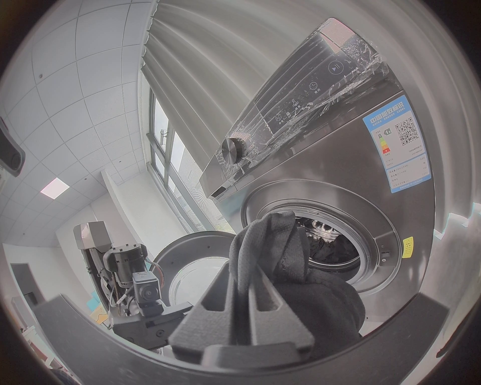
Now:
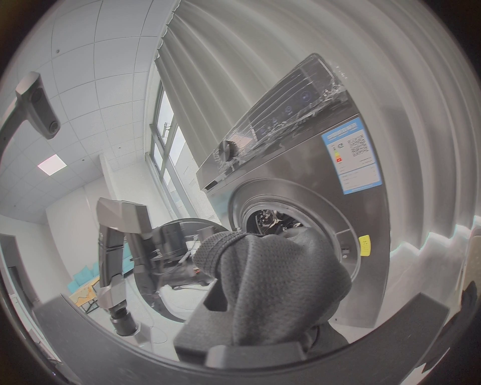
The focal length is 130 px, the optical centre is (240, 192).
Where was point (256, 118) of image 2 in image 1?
[266, 104]
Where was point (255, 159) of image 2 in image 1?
[272, 157]
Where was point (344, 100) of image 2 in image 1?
[386, 72]
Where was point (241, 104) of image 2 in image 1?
[238, 98]
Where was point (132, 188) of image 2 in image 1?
[139, 200]
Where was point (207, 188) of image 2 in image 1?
[214, 195]
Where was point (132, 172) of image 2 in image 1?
[137, 183]
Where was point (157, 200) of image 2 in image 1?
[165, 208]
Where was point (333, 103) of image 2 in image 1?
[374, 76]
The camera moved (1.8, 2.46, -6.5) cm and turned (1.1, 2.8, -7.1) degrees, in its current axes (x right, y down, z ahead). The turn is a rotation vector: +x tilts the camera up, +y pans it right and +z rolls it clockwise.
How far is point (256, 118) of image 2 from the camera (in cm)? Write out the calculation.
In image 1: (266, 104)
Lens distortion: too large to triangulate
Depth by eye ≈ 25.1 cm
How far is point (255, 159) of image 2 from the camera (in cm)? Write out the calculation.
In image 1: (272, 157)
Lens distortion: small
With the camera's turn undone = (272, 157) rotated by (-1.1, -2.8, 7.1) degrees = (269, 164)
Disparity in x = 269 - 255 = 14 px
Pixels from centre = 269 - 240 = 29 px
Depth = (focal length × move right - pixels from centre × move ahead) / disparity = (130 × 1.8 - 29 × (-6.5)) / 14 = (234 - (-188.5)) / 14 = 422.5 / 14 = 30.2 cm
